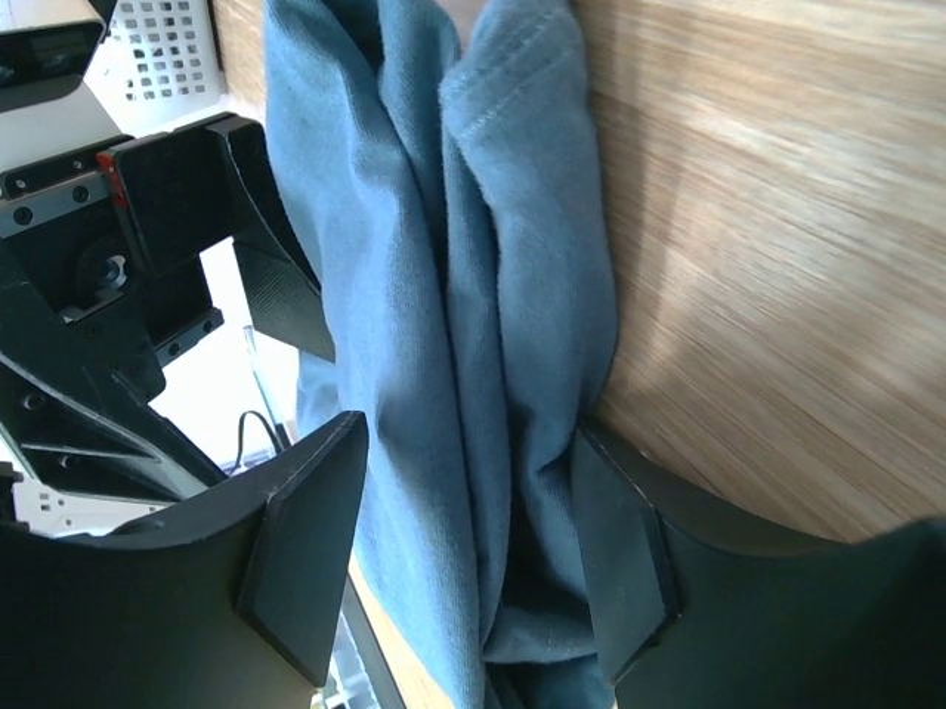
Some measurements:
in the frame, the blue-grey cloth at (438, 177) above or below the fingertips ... above
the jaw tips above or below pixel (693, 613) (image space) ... above
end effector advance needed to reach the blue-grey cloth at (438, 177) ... 3 cm
